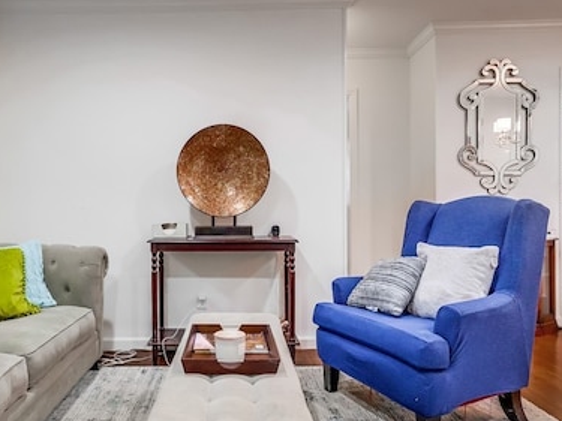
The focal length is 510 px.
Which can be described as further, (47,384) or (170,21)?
(170,21)

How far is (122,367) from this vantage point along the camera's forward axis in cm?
313

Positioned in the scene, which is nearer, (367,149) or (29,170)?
(29,170)

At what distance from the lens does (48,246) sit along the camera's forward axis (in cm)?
299

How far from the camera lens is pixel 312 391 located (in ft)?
9.12

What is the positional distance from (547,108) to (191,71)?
2.91m

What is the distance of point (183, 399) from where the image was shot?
1.48 meters

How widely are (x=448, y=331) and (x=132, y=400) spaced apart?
5.23 feet

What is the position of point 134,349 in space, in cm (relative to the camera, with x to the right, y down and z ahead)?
(-107, 101, 358)

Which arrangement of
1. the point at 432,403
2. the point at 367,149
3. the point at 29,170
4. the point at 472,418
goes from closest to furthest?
1. the point at 432,403
2. the point at 472,418
3. the point at 29,170
4. the point at 367,149

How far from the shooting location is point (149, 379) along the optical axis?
2.91 metres

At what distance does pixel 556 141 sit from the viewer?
4.51m

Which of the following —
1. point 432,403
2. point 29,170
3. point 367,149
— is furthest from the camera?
point 367,149

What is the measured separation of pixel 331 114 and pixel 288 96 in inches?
13.2

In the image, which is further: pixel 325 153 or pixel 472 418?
pixel 325 153

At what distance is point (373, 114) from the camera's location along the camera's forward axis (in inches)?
193

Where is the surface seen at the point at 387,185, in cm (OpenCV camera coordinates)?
(96, -22, 489)

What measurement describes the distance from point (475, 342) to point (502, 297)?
274mm

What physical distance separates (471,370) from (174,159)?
7.85 feet

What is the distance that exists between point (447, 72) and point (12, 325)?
148 inches

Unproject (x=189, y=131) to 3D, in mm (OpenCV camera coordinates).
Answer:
(-668, -570, 3700)

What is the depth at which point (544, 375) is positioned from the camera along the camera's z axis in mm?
3211

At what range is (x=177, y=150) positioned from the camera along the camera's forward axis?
3.69 m
